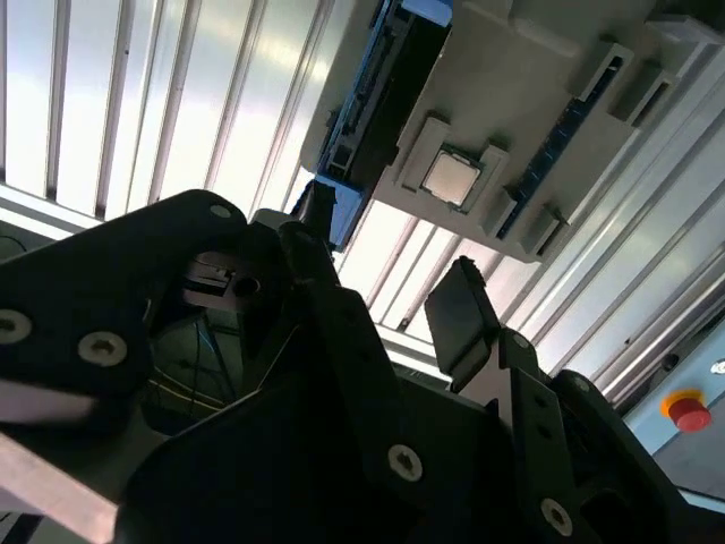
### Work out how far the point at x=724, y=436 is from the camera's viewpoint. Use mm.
About 427 mm.

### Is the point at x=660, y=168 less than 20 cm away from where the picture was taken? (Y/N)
N.

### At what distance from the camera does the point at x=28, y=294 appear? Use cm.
About 6.5 cm.

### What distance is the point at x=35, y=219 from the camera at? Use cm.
About 37.6 cm.

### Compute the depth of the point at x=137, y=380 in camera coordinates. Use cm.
About 6.2 cm.

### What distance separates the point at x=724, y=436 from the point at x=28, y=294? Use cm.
About 56.1 cm.

